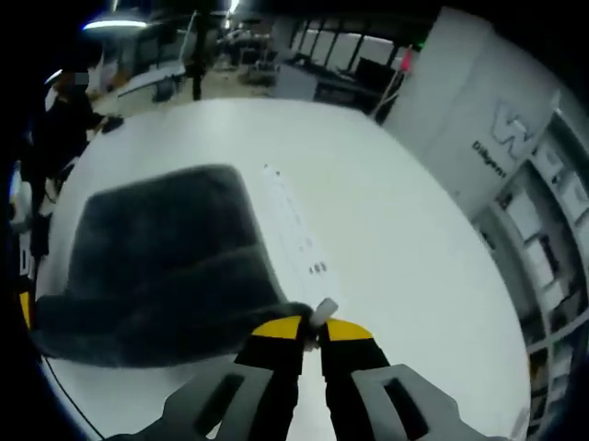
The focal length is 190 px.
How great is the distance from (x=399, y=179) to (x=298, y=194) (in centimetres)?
32.0

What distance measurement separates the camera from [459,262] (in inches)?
13.98

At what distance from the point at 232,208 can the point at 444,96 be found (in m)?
2.74

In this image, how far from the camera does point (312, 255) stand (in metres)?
0.27

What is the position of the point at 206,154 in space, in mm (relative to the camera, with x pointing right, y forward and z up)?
(-206, 345, 155)

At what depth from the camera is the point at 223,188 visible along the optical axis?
0.27 metres

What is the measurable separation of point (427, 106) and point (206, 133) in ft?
8.70

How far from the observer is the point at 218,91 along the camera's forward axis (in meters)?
2.61

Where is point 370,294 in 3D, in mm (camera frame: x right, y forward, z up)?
(91, 255, -93)

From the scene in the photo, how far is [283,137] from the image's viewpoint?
45.4cm

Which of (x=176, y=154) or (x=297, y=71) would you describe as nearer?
(x=176, y=154)

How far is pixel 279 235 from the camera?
0.28 metres

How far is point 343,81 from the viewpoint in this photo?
1850mm

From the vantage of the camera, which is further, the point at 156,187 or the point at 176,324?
the point at 156,187

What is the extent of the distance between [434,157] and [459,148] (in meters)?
0.40

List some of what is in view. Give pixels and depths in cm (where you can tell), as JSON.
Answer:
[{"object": "small white tag", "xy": [325, 310], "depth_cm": 9.9}, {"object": "white lettered wall", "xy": [497, 138]}, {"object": "table", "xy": [387, 240], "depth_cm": 32.7}, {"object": "towel", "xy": [166, 267], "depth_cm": 18.3}]

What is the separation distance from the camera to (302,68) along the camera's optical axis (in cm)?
189.7

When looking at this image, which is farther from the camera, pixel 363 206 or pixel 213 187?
pixel 363 206
